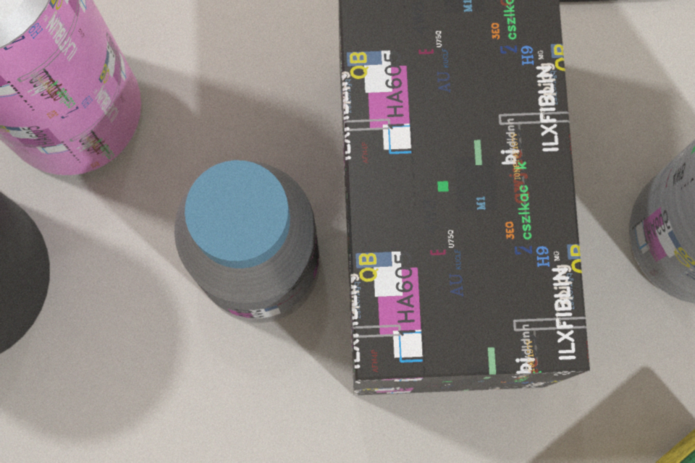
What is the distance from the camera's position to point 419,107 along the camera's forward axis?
0.350 metres

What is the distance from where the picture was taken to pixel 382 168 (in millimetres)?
346

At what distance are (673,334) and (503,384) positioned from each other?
0.247ft

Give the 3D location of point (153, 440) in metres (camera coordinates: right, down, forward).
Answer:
(-0.069, 0.075, 0.410)

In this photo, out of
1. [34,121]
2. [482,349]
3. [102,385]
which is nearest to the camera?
[482,349]

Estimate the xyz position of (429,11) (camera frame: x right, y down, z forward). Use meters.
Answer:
(0.025, -0.068, 0.356)

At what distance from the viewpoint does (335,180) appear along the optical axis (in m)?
0.428

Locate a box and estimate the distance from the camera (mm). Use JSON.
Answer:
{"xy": [459, 197], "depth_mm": 344}

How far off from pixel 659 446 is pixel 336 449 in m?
0.115

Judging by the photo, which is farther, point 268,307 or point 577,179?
point 577,179

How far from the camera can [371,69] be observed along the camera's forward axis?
35.2cm

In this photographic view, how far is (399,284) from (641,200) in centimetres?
11.6

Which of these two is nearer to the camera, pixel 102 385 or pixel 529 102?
pixel 529 102

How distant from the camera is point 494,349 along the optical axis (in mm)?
335

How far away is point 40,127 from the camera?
1.199 feet

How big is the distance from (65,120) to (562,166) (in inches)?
6.20

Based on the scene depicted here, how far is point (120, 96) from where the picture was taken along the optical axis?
15.55 inches

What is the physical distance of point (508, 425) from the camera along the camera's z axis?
16.17 inches
